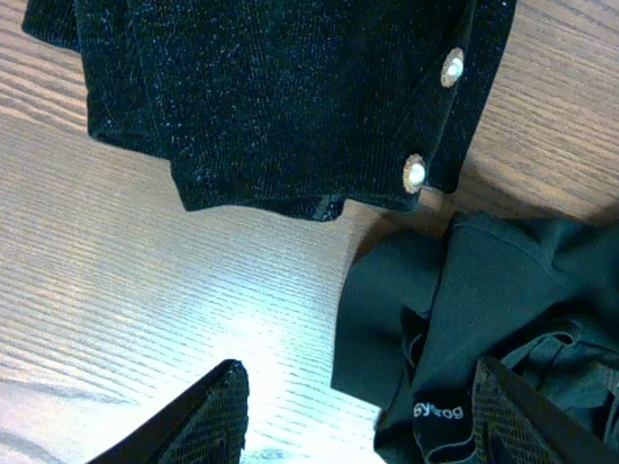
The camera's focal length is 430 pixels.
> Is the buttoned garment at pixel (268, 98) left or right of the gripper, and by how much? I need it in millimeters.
left 53 mm
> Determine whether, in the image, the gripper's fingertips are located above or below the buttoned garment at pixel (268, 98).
below
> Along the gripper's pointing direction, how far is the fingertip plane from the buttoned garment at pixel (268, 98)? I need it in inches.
8 in
